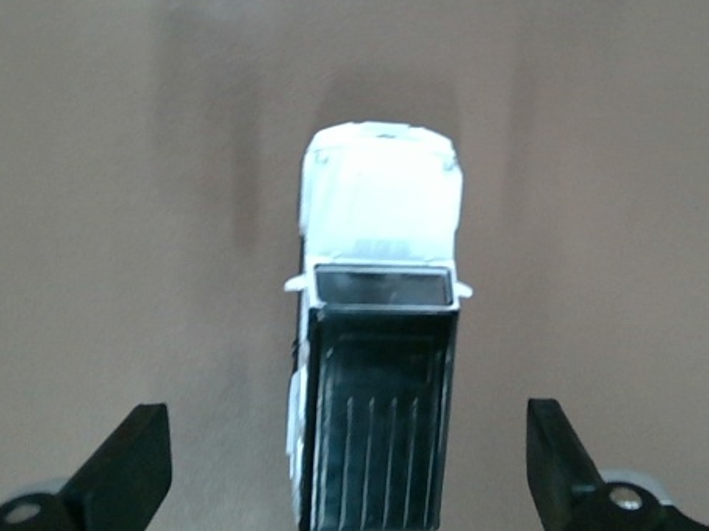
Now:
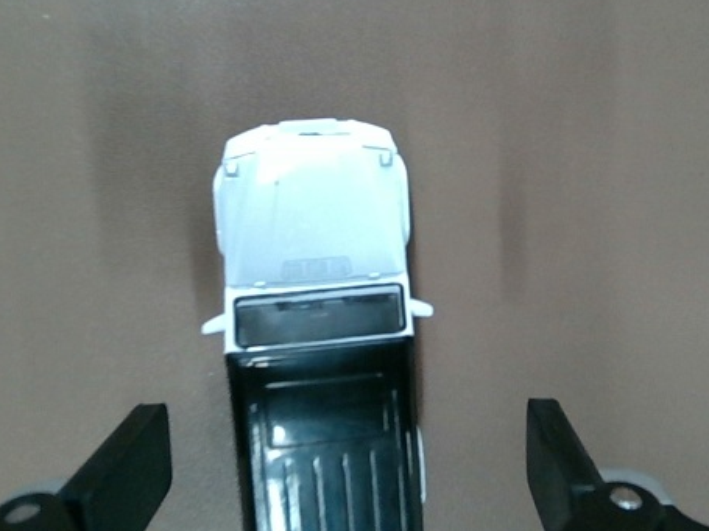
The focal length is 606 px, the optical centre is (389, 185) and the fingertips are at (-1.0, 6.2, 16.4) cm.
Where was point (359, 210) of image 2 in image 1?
[418, 203]
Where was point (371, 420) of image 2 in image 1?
[418, 373]
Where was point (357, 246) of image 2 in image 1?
[416, 234]
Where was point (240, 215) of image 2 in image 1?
[326, 197]
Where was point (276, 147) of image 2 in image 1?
[360, 144]
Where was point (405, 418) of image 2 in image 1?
[441, 378]
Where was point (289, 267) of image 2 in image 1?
[360, 244]
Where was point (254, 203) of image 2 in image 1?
[338, 188]
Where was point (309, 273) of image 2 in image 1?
[376, 251]
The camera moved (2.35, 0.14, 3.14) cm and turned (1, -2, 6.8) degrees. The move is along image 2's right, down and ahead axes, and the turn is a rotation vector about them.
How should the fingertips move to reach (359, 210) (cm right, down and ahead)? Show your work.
Match in image 1: (418, 203)
Lens distortion: small
Without the rotation = (418, 203) rotated by (-1, 2, -6.8) degrees = (442, 209)
Parallax in x = 442 − 359 = 83 px
Pixels from centre = 442 − 389 = 53 px
Depth = (focal length × move right − pixels from centre × move ahead) ÷ parallax = (606 × 2.35 − 53 × 3.14) ÷ 83 = (1424.1 − 166.42) ÷ 83 = 1257.68 ÷ 83 = 15.2 cm
Right of the camera = (x − centre x) × depth ÷ focal length = (359 − 389) × 15.2 ÷ 606 = -0.8 cm
Down from the camera = (y − centre y) × depth ÷ focal length = (210 − 185) × 15.2 ÷ 606 = 0.6 cm
Offset = (right, down, depth) − fingertips = (-0.8, 0.6, 15.2) − (-1.0, 6.2, 16.4) = (0.2, -5.6, -1.2) cm
Would the fingertips close on that exact spot? no
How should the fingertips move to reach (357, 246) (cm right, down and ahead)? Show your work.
Match in image 1: (416, 234)
Lens distortion: small
Without the rotation = (416, 234) rotated by (-1, 2, -6.8) degrees = (444, 240)
Parallax in x = 444 − 357 = 87 px
Pixels from centre = 444 − 389 = 55 px
Depth = (focal length × move right − pixels from centre × move ahead) ÷ parallax = (606 × 2.35 − 55 × 3.14) ÷ 87 = (1424.1 − 172.7) ÷ 87 = 1251.4 ÷ 87 = 14.4 cm
Right of the camera = (x − centre x) × depth ÷ focal length = (357 − 389) × 14.4 ÷ 606 = -0.8 cm
Down from the camera = (y − centre y) × depth ÷ focal length = (246 − 185) × 14.4 ÷ 606 = 1.4 cm
Offset = (right, down, depth) − fingertips = (-0.8, 1.4, 14.4) − (-1.0, 6.2, 16.4) = (0.2, -4.8, -2.0) cm
Would the fingertips close on that exact spot? no
